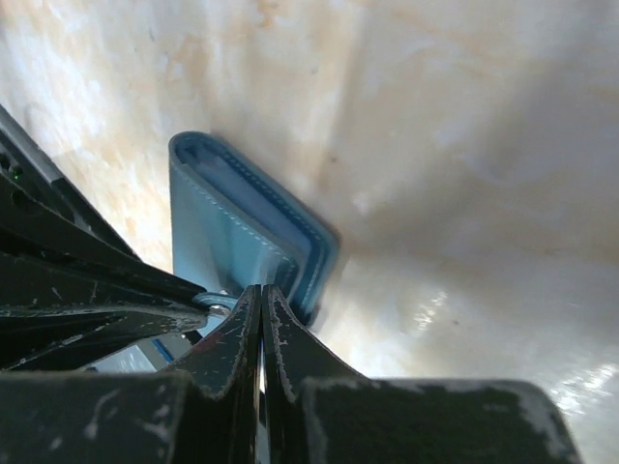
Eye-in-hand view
Operator: Give the 3D distance separating the surface at (379, 282) and the surface at (519, 98). Round it. Reply in plain English.
Robot: Straight-line distance, the surface at (379, 282) to the surface at (519, 98): 7 cm.
Operator: Say how far the surface at (149, 69) is from the surface at (517, 169). Round it. Reply in plain English.
Robot: In the real scene, the surface at (149, 69) and the surface at (517, 169) are separated by 15 cm, point to point.
Operator: whats closer to the camera the surface at (517, 169) or the surface at (379, 282)
Reply in plain English.
Robot: Weighing the surface at (517, 169) against the surface at (379, 282) for camera distance, the nearer is the surface at (517, 169).
